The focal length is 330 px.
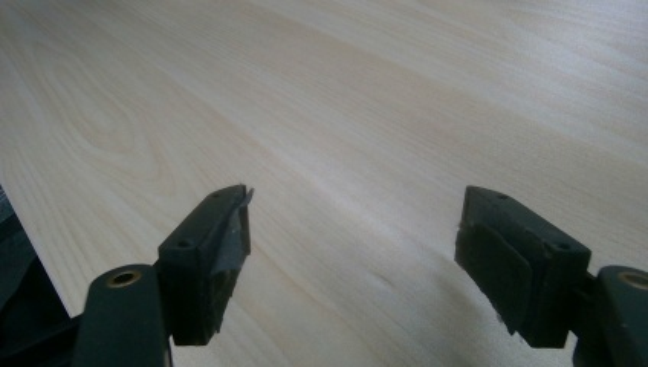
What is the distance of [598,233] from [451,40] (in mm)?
119

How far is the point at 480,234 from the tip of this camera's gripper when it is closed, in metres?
0.042

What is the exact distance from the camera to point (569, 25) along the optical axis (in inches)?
6.73

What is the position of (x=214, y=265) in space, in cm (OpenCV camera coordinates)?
(-2.4, 1.8, 7.2)

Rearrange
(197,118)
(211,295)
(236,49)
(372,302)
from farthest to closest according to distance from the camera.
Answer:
1. (236,49)
2. (197,118)
3. (372,302)
4. (211,295)

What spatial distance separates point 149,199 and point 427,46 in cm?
16.8

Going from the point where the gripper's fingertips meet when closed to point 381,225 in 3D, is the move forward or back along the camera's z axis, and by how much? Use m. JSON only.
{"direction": "forward", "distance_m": 0.025}

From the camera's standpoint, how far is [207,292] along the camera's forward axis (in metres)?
0.068

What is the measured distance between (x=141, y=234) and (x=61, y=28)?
0.223 meters

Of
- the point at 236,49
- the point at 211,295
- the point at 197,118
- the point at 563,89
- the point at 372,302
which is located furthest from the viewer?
the point at 236,49

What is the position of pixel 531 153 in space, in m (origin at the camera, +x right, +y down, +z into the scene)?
(0.089, -0.013, 0.141)

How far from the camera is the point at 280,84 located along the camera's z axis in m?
0.189

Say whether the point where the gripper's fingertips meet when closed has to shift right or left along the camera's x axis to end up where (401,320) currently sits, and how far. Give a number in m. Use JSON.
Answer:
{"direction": "right", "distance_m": 0.019}

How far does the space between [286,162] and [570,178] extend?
12.1cm

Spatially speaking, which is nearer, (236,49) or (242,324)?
(242,324)

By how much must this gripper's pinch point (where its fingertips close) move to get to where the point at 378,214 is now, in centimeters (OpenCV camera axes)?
(1.4, 0.5, 2.8)

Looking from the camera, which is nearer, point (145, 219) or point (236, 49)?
point (145, 219)

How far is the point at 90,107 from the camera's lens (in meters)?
0.209

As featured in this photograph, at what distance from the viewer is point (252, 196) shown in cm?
15.5

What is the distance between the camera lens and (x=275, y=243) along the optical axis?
0.142 metres

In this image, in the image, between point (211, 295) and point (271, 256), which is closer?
point (211, 295)

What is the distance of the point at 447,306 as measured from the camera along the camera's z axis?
0.118 metres

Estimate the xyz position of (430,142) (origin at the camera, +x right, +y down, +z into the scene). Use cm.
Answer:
(5.0, -1.9, 15.3)

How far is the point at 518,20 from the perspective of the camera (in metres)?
0.180

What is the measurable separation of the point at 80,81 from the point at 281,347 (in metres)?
0.224

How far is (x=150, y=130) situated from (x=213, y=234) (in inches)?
5.74

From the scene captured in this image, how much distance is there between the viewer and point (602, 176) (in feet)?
0.429
